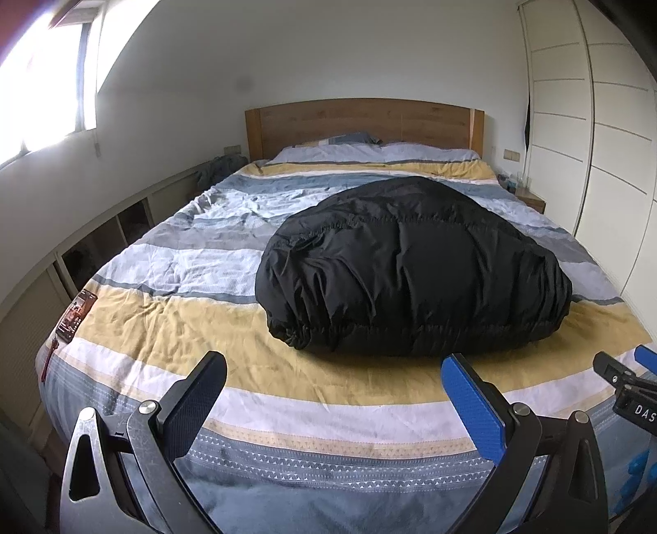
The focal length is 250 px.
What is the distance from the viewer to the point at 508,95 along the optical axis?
125.3cm

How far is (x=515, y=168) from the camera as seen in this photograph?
63.15 inches

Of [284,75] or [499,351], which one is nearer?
[499,351]

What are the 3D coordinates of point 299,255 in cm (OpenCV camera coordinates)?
(-4.8, -3.4, 34.2)

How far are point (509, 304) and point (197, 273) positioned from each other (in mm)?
614

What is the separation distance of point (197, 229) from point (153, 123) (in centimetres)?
120.5

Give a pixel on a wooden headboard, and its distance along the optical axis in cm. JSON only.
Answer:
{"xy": [361, 123], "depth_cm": 160.5}

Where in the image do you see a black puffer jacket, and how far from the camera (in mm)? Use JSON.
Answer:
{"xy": [411, 267], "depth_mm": 294}

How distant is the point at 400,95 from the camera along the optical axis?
1458 millimetres

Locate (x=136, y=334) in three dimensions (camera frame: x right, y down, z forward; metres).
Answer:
(-0.384, 0.104, 0.371)

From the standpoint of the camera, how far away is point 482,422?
0.216 feet

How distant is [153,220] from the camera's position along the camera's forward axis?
1.425m

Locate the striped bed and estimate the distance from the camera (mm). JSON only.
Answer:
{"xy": [173, 312], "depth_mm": 426}

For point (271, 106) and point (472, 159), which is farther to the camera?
point (271, 106)

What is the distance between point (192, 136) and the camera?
60.98 inches

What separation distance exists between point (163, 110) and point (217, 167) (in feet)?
2.174

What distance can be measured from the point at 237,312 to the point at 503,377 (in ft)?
1.461

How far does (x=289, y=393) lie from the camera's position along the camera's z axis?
0.974 ft

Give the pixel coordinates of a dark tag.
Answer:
[76,314]

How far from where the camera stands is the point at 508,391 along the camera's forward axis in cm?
26.3

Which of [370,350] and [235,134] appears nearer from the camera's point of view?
[370,350]
